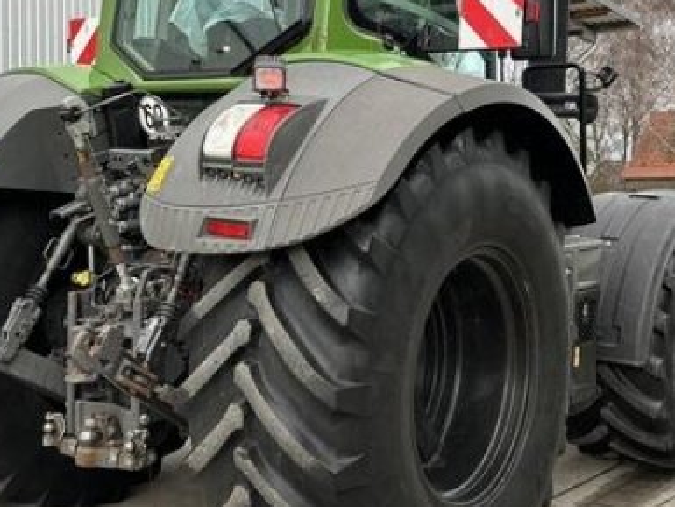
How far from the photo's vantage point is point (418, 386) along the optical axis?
3.30 m

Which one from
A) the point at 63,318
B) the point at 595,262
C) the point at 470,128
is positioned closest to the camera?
the point at 470,128

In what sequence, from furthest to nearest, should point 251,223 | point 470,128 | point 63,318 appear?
point 63,318, point 470,128, point 251,223

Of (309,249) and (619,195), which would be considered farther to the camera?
(619,195)

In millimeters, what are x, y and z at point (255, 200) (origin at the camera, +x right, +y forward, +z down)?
(-201, 2463, -128)

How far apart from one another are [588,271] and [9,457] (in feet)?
7.84

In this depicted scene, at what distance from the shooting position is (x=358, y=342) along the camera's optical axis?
2467 millimetres

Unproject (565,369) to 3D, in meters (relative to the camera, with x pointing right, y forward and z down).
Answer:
(0.73, 3.32, 0.37)

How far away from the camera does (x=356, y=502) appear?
2492 mm

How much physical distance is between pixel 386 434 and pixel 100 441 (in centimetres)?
86

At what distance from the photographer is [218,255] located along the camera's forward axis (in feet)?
8.48

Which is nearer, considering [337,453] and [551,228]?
[337,453]

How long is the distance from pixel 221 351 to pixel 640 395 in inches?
97.1

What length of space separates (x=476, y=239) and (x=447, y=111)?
38 centimetres

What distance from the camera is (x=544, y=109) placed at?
3172mm

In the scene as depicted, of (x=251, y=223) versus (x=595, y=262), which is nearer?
(x=251, y=223)

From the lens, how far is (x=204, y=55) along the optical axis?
11.4 feet

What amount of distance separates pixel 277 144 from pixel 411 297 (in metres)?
0.51

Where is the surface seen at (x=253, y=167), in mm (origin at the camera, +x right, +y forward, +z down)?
(-207, 2482, -210)

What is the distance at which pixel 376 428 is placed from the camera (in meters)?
2.51

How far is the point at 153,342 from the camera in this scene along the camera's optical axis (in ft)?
8.91

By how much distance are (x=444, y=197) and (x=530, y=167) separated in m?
0.69

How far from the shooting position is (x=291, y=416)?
2.47 m
